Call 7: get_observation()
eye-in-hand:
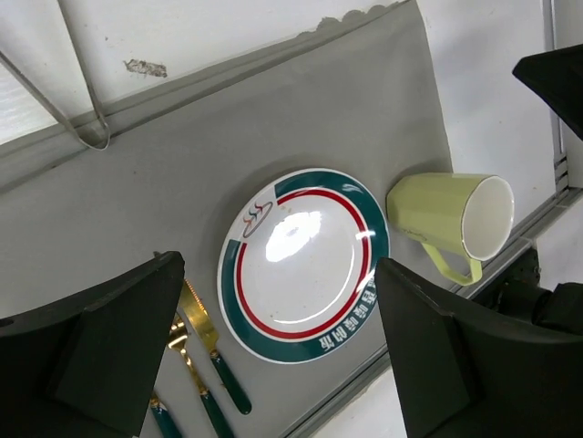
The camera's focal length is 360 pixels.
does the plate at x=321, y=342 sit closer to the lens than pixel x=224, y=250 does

No.

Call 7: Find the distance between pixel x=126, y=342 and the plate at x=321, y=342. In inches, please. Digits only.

12.3

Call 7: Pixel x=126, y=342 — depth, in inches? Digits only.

4.0

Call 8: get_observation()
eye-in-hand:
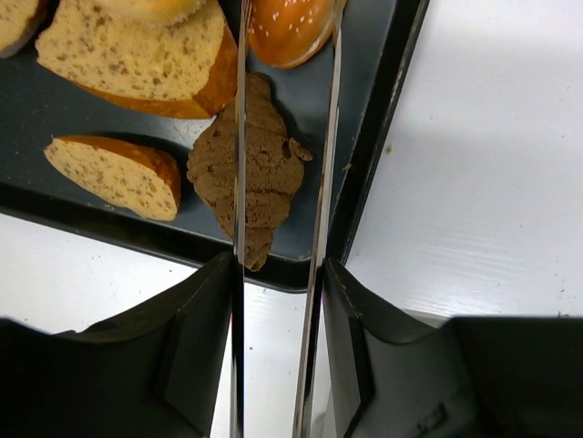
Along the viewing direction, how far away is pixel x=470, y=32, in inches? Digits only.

8.9

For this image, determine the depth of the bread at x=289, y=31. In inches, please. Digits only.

8.1

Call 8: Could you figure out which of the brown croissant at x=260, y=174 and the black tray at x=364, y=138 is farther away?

black tray

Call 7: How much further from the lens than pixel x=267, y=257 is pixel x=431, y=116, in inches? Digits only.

2.8

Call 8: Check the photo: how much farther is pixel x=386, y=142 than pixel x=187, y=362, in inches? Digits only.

6.6

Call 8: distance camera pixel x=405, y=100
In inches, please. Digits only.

9.5

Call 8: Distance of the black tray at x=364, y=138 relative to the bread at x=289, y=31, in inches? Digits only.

3.3

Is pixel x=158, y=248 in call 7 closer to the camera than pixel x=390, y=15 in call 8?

No.

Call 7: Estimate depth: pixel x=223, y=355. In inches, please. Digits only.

13.7

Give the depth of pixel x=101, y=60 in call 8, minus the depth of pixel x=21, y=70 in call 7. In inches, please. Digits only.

-1.3

